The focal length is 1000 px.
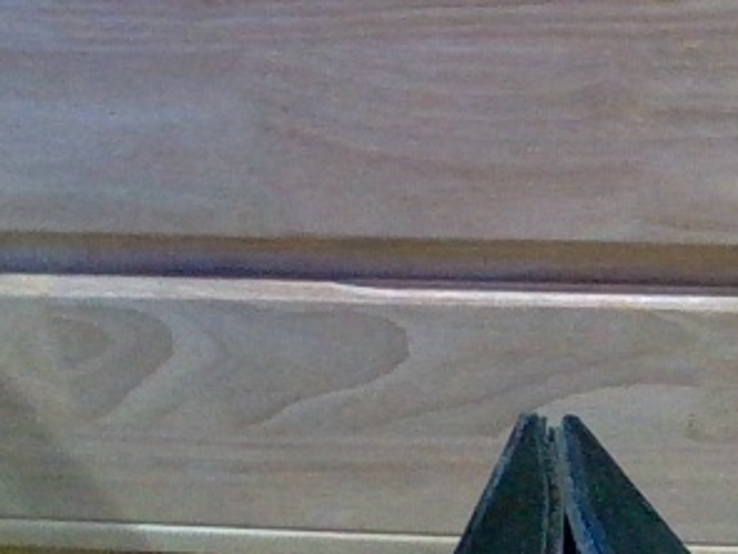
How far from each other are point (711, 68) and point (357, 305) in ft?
0.54

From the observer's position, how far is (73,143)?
1.238 feet

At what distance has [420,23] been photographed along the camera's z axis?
0.33m

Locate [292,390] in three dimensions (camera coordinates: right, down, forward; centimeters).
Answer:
(-3.1, 4.8, 43.3)

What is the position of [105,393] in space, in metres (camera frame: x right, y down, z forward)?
(-0.114, 0.050, 0.450)

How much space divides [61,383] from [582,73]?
265mm

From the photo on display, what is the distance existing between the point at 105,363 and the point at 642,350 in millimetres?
227

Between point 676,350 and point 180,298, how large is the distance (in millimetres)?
202

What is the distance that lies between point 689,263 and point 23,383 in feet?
0.95

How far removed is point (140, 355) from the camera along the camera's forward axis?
43.4 centimetres

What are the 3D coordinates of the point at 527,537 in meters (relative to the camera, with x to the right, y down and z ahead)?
(0.013, 0.021, 0.079)

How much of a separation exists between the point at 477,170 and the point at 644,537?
0.29 metres

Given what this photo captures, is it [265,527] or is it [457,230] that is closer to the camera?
[457,230]

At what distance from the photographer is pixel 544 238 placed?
37.3 centimetres

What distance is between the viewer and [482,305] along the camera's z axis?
1.292ft

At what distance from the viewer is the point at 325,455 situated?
453 millimetres

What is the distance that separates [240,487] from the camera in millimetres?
472

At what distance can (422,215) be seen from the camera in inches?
14.77

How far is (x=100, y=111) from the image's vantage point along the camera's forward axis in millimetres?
366

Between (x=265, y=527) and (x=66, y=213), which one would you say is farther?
(x=265, y=527)
